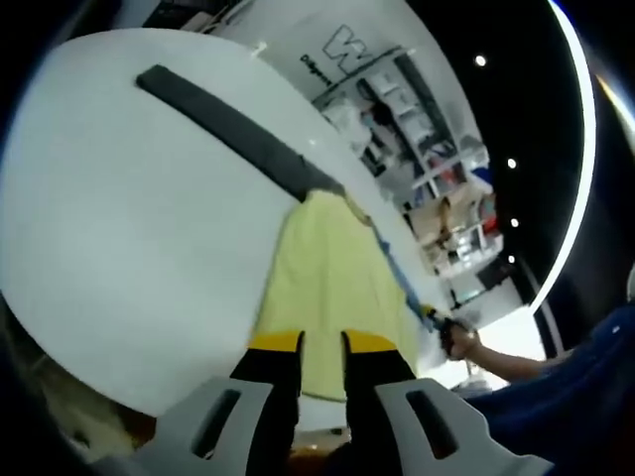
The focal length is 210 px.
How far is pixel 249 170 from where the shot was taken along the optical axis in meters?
0.24

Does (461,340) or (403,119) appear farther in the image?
(403,119)

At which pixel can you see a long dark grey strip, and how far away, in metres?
[228, 129], 0.242 metres

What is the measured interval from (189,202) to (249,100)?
0.33 m

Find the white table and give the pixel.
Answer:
[119, 248]

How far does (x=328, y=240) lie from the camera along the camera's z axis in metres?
0.31

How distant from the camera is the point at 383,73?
5.320 feet

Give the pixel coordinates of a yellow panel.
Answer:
(327, 268)

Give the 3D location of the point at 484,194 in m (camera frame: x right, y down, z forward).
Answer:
(1.338, -0.361, 1.341)

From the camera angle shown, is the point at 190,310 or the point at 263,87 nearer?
the point at 190,310

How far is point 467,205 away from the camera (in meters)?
1.42

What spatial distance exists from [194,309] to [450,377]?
36.20 inches

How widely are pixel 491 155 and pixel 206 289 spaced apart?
13.977 ft

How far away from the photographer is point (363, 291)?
32.0cm

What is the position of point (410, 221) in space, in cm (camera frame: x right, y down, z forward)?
(69.7, -13.5, 158.1)

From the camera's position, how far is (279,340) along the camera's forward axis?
9.2cm

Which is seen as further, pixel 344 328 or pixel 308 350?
pixel 344 328

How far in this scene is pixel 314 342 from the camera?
0.18 metres

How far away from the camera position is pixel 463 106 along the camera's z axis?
7.078 feet

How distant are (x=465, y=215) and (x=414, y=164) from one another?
172.0 cm
